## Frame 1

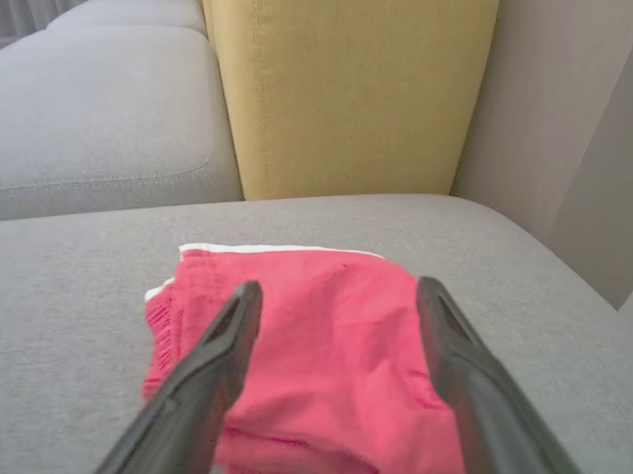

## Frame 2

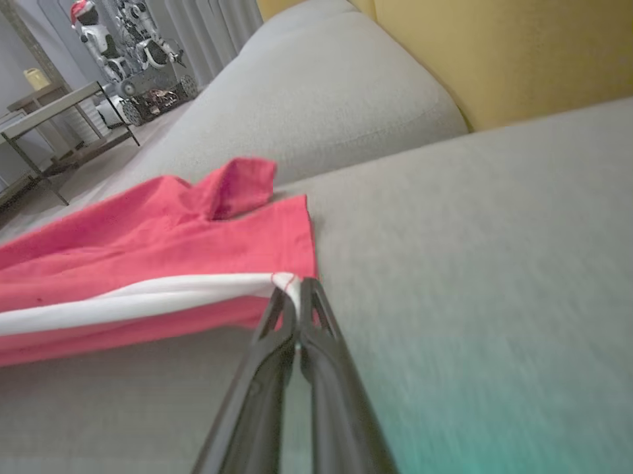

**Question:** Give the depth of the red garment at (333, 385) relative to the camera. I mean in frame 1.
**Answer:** 0.178 m

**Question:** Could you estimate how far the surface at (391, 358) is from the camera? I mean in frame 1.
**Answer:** 0.198 m

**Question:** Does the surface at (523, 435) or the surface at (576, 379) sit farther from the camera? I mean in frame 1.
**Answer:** The surface at (576, 379)

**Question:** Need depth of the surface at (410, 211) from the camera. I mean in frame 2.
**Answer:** 0.197 m

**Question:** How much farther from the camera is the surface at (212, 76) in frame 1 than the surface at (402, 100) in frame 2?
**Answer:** 0.478 m

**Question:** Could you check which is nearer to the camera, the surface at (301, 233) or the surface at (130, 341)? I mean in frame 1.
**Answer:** The surface at (130, 341)

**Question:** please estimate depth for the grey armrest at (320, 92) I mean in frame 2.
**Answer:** 0.513 m

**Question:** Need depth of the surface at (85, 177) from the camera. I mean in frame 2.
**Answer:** 2.094 m

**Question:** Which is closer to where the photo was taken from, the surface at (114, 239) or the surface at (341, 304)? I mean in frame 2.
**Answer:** The surface at (341, 304)

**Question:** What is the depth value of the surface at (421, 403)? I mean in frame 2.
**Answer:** 0.109 m

